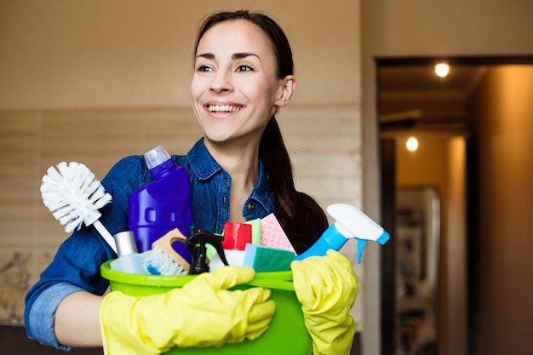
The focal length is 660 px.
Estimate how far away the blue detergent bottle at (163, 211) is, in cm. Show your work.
Edges: (154, 147), (151, 248)
True size parallel to the image plane ≈ 12.2 cm
Apparent size = √((154 − 151)² + (248 − 147)²) = 101 px
Distance = focal length × true size / apparent size = 660 × 12.2 / 101 = 79.7 cm
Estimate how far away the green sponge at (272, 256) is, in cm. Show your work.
Edges: (245, 250), (294, 259)
True size parallel to the image plane ≈ 5.4 cm
Apparent size = √((294 − 245)² + (259 − 250)²) = 50 px
Distance = focal length × true size / apparent size = 660 × 5.4 / 50 = 71.3 cm
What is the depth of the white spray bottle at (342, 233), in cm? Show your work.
Edges: (295, 259), (389, 235)
True size parallel to the image plane ≈ 11.6 cm
Apparent size = √((389 − 295)² + (259 − 235)²) = 97 px
Distance = focal length × true size / apparent size = 660 × 11.6 / 97 = 78.9 cm
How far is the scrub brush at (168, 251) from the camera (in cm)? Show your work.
Edges: (175, 228), (175, 274)
True size parallel to the image plane ≈ 5.0 cm
Apparent size = 274 − 228 = 46 px
Distance = focal length × true size / apparent size = 660 × 5.0 / 46 = 71.7 cm
